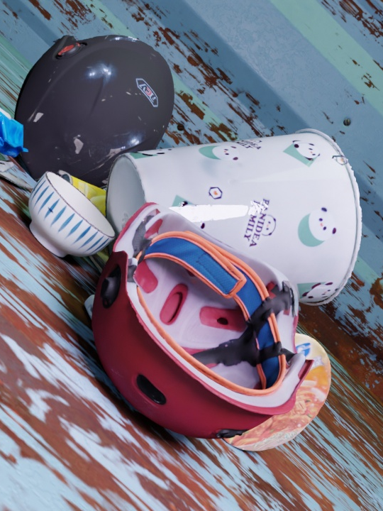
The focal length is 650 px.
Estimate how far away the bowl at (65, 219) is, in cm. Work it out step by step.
Edge pixels: (37, 182), (103, 248)
Physical span ≈ 11.5 cm
Span in the image = √((103 - 37)² + (248 - 182)²) = 93 px
Depth = focal length · physical span / span in the image = 650 · 11.5 / 93 = 80.4 cm
